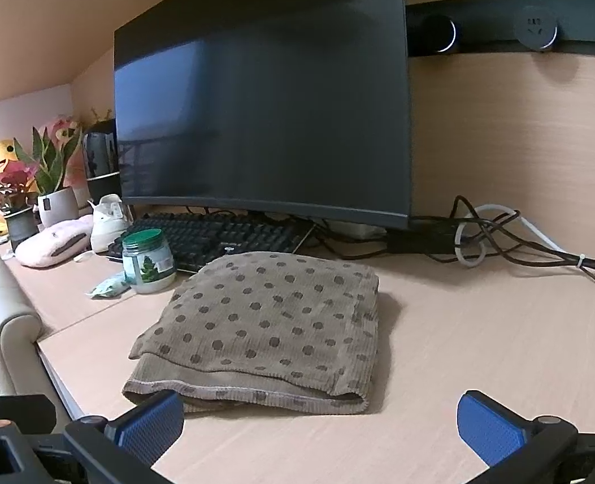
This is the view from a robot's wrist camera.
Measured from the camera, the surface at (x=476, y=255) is 54.7 centimeters away.
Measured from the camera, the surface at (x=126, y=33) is 75.2 centimeters away.
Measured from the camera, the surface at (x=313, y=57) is 47.0 centimeters away.
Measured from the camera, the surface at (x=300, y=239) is 58.5 centimeters away.
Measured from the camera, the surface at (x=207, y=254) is 61.8 centimeters away.
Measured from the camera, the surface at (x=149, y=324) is 48.9 centimeters away.
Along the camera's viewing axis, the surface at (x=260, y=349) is 34.9 centimeters out.
